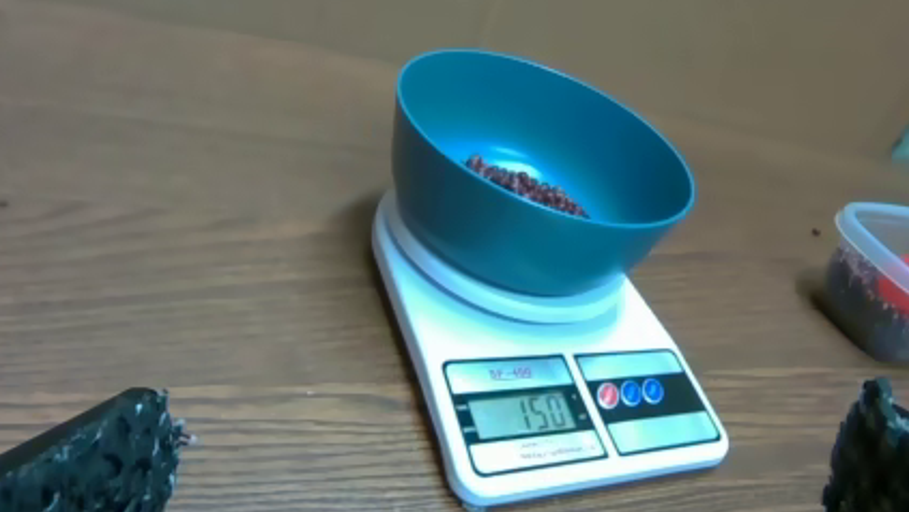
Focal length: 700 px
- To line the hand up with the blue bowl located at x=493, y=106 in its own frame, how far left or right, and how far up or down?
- 0.6 inches left; 3.1 inches down
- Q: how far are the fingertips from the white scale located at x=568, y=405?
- 9.6 inches
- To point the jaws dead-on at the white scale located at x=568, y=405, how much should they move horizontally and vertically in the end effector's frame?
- 1.0 inches right; 6.5 inches down
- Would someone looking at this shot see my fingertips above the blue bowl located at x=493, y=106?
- no
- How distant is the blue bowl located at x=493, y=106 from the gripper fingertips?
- 14.0 inches
